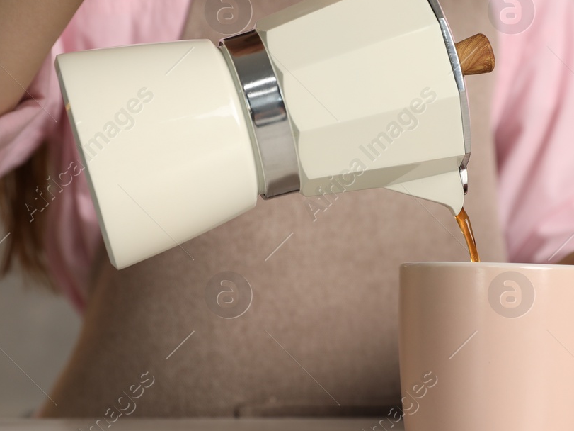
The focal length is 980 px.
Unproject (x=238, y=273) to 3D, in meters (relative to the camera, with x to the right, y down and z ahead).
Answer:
(-0.04, 0.05, 0.84)

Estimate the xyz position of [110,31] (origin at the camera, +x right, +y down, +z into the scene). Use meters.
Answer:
(-0.16, -0.16, 0.88)

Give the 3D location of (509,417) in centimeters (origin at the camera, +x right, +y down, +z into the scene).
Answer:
(11, 10, 50)

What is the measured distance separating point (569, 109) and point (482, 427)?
0.54 m

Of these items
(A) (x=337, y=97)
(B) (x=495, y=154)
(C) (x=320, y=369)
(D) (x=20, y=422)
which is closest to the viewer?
(A) (x=337, y=97)

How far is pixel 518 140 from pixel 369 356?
28 cm

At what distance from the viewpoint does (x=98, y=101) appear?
17.3 inches

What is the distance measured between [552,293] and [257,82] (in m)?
0.18

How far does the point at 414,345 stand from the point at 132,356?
0.38m

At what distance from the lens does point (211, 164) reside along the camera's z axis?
45cm

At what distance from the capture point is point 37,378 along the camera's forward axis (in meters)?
2.09

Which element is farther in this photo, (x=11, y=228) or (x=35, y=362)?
(x=35, y=362)

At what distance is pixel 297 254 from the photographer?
0.85 meters

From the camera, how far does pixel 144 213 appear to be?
0.45 m

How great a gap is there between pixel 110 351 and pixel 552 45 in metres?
0.52

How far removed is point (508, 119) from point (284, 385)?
0.37m

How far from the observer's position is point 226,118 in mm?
451

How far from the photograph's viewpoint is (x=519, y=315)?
489mm

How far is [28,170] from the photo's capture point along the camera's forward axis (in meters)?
0.92

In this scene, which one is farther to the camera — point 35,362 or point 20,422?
point 35,362

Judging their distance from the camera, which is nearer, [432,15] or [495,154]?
[432,15]

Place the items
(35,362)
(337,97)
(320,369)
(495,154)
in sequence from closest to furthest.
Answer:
1. (337,97)
2. (320,369)
3. (495,154)
4. (35,362)

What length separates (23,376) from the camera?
6.86 ft
